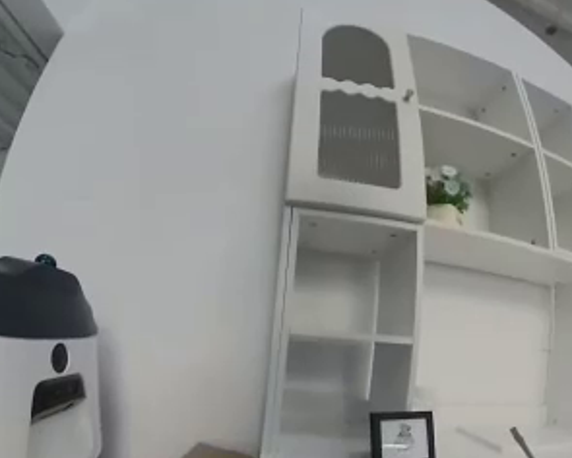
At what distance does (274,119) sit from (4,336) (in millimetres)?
921

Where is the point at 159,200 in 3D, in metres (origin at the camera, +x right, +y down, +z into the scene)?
(-0.379, -0.099, 0.880)

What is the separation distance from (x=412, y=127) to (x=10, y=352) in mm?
888

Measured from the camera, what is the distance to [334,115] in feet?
2.274

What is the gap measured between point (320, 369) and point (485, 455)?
475 mm

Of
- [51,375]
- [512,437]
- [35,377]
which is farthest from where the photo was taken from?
[512,437]

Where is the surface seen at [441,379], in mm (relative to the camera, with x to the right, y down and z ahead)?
(476, 417, 735)

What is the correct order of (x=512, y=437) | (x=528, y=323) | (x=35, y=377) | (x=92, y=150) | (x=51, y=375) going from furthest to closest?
(x=92, y=150) > (x=528, y=323) > (x=512, y=437) > (x=51, y=375) > (x=35, y=377)

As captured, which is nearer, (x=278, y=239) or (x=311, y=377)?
(x=311, y=377)

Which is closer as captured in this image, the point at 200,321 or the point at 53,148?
the point at 200,321

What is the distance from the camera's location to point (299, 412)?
678 millimetres

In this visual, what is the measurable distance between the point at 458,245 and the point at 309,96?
508mm

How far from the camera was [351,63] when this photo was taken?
2.511 feet

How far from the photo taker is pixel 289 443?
492mm

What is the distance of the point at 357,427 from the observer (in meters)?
0.621

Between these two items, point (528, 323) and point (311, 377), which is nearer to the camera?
point (311, 377)

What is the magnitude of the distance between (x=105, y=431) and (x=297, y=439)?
0.595 meters

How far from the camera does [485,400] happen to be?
71.6 centimetres

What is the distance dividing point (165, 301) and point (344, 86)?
0.726 metres

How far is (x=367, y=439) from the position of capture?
1.773 ft

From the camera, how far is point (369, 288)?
0.814 metres

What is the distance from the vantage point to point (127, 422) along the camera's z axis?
64.1cm

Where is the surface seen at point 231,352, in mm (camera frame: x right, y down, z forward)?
(-148, 324, 725)
